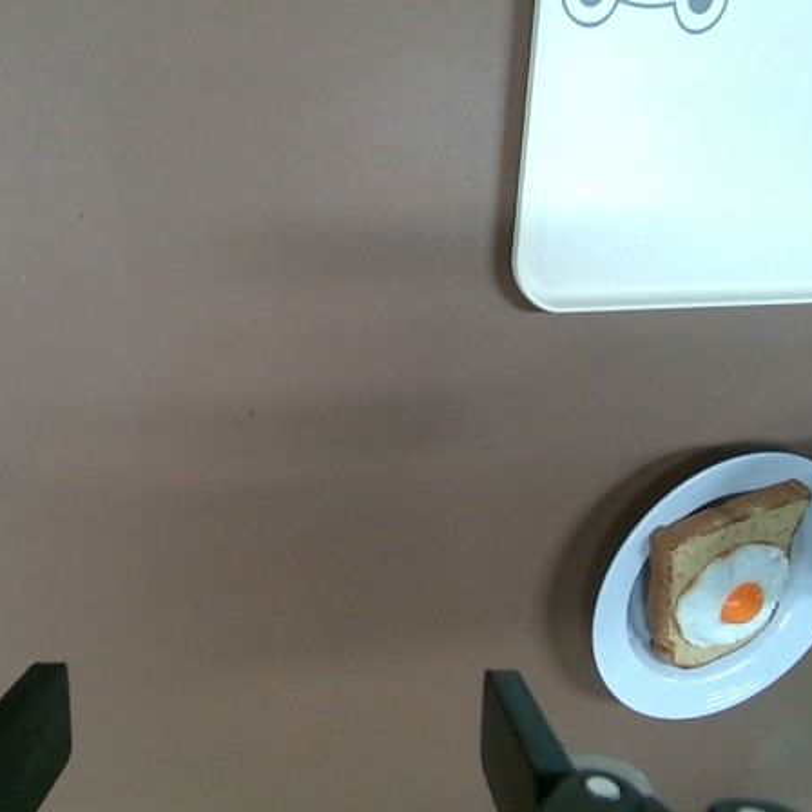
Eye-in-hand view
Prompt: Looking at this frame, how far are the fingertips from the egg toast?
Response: 395 millimetres

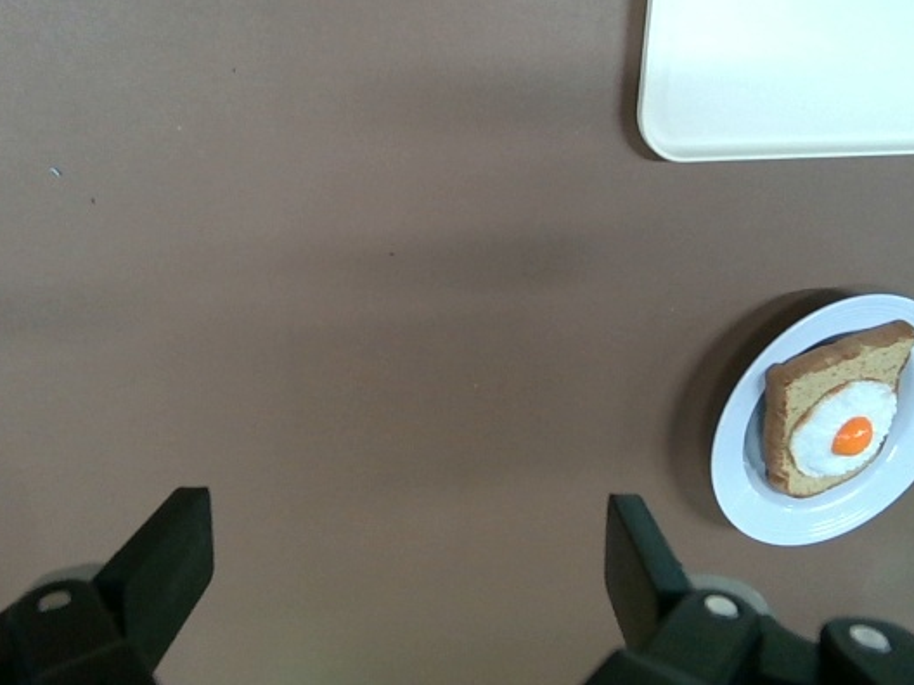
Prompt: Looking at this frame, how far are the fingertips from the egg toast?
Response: 398 millimetres

